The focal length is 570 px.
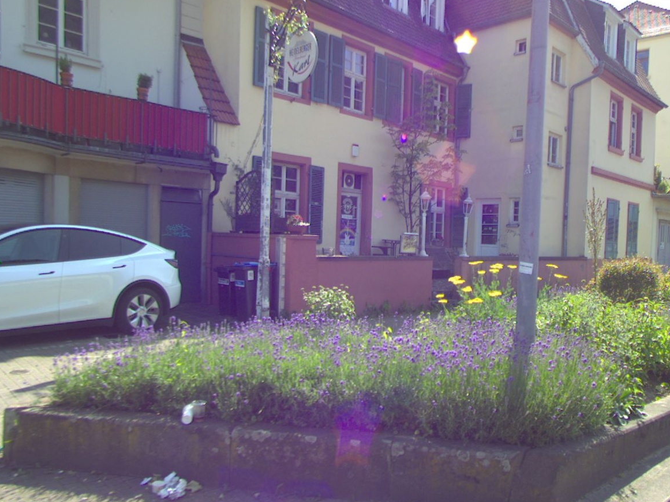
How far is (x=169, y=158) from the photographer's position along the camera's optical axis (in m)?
11.3

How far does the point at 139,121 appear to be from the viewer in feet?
36.2

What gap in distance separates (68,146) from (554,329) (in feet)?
28.7

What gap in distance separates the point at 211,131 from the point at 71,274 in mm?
5137

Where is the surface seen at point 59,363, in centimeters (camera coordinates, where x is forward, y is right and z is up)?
(690, -325, -128)

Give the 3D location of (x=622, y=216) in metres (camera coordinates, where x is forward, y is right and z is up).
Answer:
(20.27, 10.40, 1.18)

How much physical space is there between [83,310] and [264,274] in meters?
2.96

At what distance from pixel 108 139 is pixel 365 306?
5718mm

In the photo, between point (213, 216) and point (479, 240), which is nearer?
point (213, 216)

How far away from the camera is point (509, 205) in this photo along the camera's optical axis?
56.7 ft

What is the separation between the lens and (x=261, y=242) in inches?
396

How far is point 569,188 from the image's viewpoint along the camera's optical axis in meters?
18.3

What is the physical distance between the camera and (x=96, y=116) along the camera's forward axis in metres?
10.5

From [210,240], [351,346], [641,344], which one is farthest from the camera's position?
[210,240]

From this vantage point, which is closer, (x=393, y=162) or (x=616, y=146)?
(x=393, y=162)

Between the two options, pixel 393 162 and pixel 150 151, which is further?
pixel 393 162

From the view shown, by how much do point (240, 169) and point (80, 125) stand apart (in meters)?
3.16

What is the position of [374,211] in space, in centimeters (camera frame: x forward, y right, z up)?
(1595, 110, 107)

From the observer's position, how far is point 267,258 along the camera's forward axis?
1006 centimetres

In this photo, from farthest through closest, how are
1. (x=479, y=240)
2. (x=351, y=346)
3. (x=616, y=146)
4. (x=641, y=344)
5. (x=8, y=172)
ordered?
1. (x=616, y=146)
2. (x=479, y=240)
3. (x=8, y=172)
4. (x=351, y=346)
5. (x=641, y=344)

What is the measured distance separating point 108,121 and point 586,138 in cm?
1425

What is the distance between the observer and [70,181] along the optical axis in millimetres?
10440

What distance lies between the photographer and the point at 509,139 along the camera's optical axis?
17.3 meters
